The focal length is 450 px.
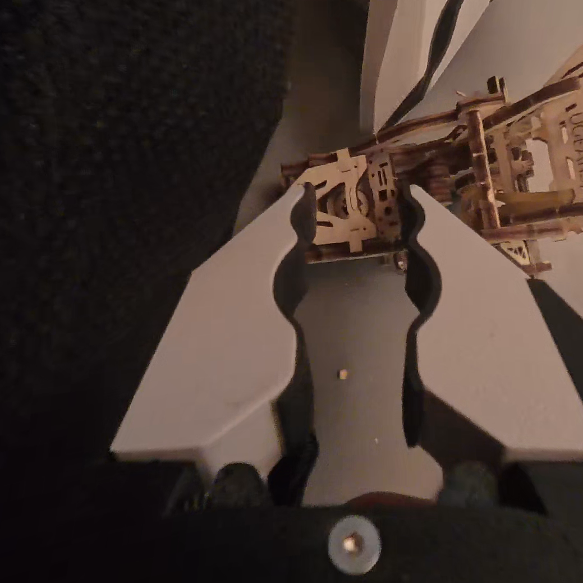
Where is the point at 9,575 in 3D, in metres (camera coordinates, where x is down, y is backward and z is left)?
(0.030, -0.060, 0.030)

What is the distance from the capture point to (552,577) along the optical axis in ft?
0.156

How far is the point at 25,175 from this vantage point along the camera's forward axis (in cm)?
7.1

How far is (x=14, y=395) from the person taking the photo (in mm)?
81

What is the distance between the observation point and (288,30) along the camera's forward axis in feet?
0.378

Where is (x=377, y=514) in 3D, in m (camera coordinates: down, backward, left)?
(0.025, -0.055, -0.011)

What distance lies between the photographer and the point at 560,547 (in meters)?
0.049

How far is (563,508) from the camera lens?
0.056 metres

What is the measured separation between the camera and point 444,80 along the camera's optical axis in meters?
0.172

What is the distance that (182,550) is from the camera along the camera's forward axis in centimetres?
5.5

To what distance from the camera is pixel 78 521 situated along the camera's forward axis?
64 millimetres
